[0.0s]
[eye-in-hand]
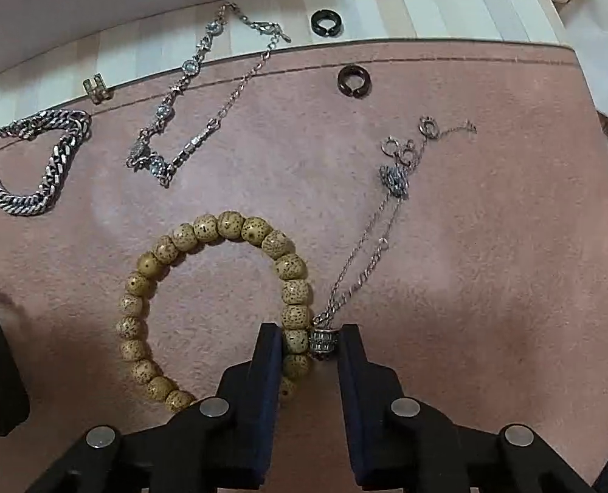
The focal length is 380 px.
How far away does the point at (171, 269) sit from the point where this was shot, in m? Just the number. 0.134
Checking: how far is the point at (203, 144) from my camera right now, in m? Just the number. 0.138
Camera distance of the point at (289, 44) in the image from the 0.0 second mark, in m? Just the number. 0.142
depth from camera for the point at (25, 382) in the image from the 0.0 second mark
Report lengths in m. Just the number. 0.130
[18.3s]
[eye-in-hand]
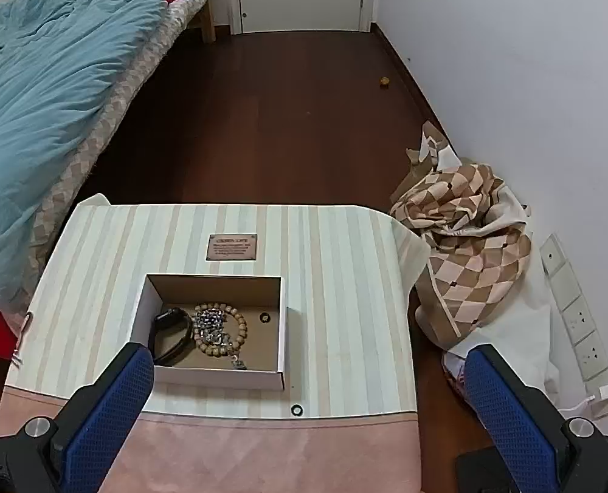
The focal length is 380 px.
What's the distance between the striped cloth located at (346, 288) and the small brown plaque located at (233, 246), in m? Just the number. 0.180
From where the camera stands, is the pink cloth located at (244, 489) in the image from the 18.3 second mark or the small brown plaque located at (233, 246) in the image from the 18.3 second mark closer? pink cloth
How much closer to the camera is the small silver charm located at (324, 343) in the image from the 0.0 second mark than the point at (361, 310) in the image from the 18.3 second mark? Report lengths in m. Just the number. 0.367
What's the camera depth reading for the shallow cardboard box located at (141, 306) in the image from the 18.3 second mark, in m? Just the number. 0.426
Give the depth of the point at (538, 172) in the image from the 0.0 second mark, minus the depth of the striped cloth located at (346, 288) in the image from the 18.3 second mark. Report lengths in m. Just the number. -0.382
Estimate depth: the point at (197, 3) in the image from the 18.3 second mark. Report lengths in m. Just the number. 1.495
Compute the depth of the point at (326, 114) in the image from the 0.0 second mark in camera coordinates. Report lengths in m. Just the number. 0.139
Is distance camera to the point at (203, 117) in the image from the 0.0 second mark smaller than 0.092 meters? No
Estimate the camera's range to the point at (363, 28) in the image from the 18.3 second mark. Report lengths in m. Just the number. 2.211
